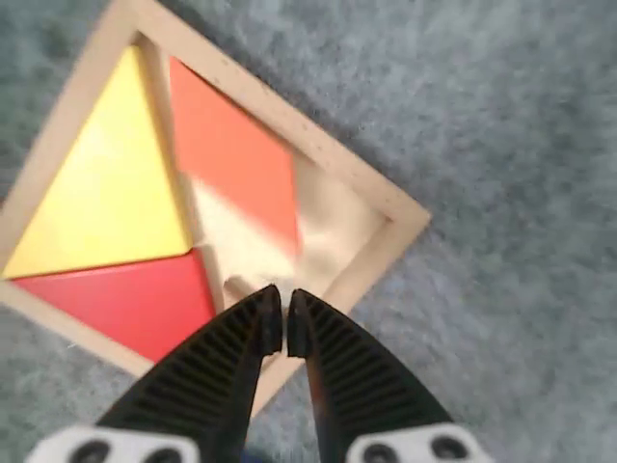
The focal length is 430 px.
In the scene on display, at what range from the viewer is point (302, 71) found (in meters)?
0.143

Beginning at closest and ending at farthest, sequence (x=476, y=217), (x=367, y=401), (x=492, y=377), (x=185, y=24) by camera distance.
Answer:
(x=367, y=401), (x=185, y=24), (x=476, y=217), (x=492, y=377)

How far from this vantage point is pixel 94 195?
0.480 ft

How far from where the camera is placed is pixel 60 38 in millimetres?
137

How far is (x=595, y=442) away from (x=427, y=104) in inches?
7.15

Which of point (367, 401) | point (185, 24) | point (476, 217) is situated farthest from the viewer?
point (476, 217)

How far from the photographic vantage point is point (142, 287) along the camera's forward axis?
16.0cm

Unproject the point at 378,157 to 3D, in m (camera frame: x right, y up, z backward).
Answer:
(0.021, 0.026, -0.154)

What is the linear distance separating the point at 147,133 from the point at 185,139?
1.2 centimetres

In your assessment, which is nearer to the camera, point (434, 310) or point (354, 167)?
point (354, 167)

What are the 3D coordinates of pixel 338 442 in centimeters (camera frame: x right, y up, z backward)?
(0.4, -3.8, -7.8)

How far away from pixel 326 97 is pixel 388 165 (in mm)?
32

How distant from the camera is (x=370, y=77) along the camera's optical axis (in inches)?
5.69

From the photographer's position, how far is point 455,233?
0.545ft

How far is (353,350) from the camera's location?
10.2cm

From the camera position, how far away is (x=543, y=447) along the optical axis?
0.676 ft

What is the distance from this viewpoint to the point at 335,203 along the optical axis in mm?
158

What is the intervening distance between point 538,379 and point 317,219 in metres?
0.124

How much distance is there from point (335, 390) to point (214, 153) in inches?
3.36

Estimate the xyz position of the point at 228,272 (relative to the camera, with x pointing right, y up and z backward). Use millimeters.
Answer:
(-34, -16, -167)

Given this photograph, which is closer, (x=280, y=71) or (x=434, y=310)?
(x=280, y=71)

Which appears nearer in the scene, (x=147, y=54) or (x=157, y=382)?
(x=157, y=382)

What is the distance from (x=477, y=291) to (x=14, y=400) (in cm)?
20.2
